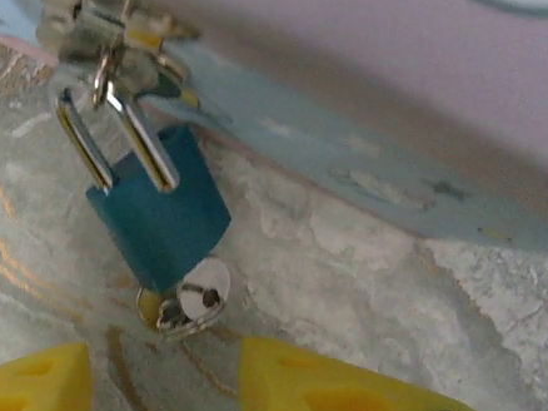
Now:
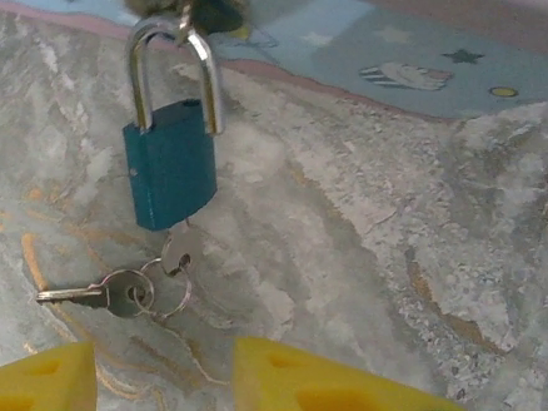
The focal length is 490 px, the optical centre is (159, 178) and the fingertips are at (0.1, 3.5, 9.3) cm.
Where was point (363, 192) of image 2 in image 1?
[504, 282]
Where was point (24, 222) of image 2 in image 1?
[109, 313]
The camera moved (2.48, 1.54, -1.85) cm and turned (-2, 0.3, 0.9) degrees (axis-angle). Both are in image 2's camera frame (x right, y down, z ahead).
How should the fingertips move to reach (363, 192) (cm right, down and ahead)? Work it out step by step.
Same point in image 1: (504, 282)
Lens distortion: small
With the camera's turn undone = (504, 282) rotated by (2, -0.3, -0.9) degrees = (499, 259)
Disparity in x = 499 - 363 = 136 px
Pixels from centre = 499 - 159 = 340 px
Depth = (focal length · move right - pixels from centre · move ahead) / disparity = (490 · 2.48 - 340 · (-1.85)) / 136 = (1215.2 - (-629)) / 136 = 1844.2 / 136 = 13.6 cm
Right of the camera = (x - centre x) · depth / focal length = (363 - 159) · 13.6 / 490 = 5.7 cm
Down from the camera = (y - centre y) · depth / focal length = (192 - 178) · 13.6 / 490 = 0.4 cm
From the fingertips = (right, down, depth) - fingertips = (5.7, 0.4, 13.6) - (0.1, 3.5, 9.3) = (5.6, -3.1, 4.3) cm
Would closing now pinch that exact spot? no
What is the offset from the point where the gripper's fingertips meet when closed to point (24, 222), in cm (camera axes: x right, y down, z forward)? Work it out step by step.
Same point in image 1: (109, 313)
Lens distortion: small
With the camera's turn undone = (109, 313) rotated by (2, -0.3, -0.9) degrees = (109, 296)
Disparity in x = 109 - 24 = 85 px
Pixels from centre = 109 - 159 = -50 px
Depth = (focal length · move right - pixels from centre · move ahead) / disparity = (490 · 2.48 - (-50) · (-1.85)) / 85 = (1215.2 - 92.5) / 85 = 1122.7 / 85 = 13.2 cm
Right of the camera = (x - centre x) · depth / focal length = (24 - 159) · 13.2 / 490 = -3.6 cm
Down from the camera = (y - centre y) · depth / focal length = (222 - 178) · 13.2 / 490 = 1.2 cm
From the fingertips = (right, down, depth) - fingertips = (-3.6, 1.2, 13.2) - (0.1, 3.5, 9.3) = (-3.7, -2.3, 3.9) cm
Would closing now pinch that exact spot? no
